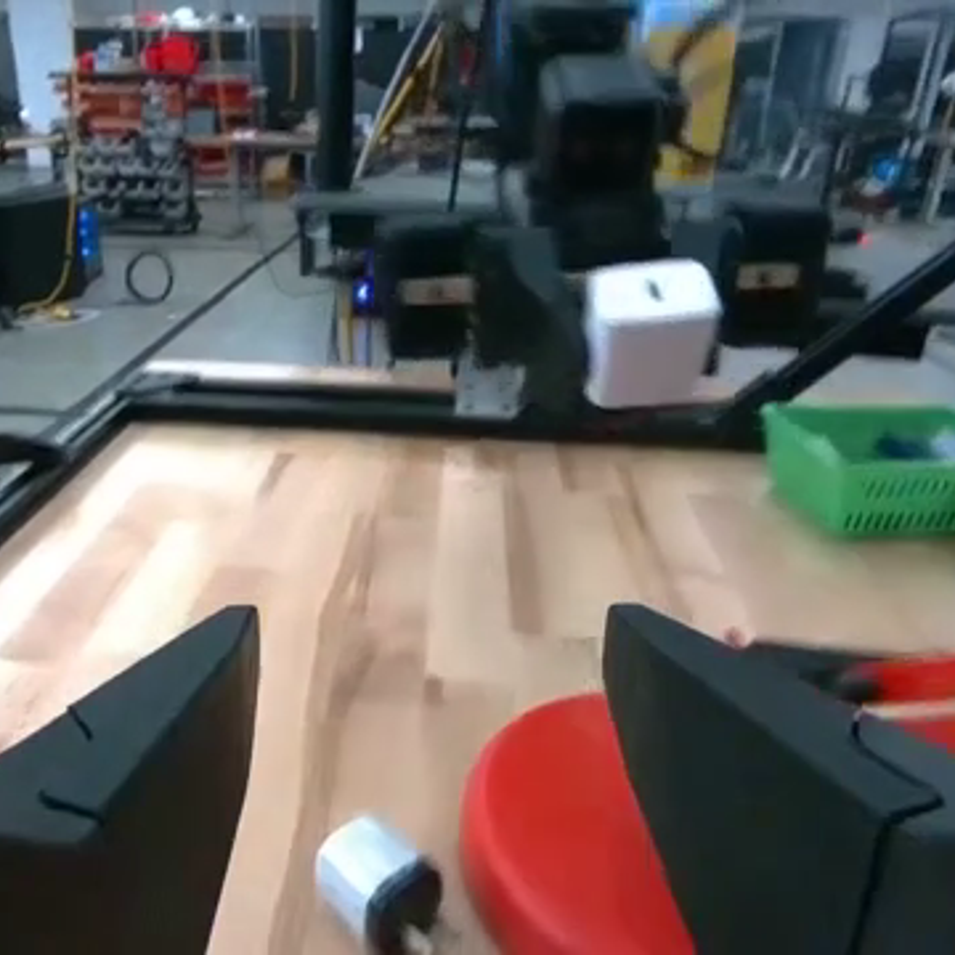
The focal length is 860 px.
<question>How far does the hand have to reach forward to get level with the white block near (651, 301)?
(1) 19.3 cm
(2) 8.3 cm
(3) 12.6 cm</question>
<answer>(1)</answer>
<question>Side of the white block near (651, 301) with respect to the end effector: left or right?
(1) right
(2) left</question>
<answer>(1)</answer>
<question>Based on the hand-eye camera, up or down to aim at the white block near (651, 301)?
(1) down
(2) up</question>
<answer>(2)</answer>
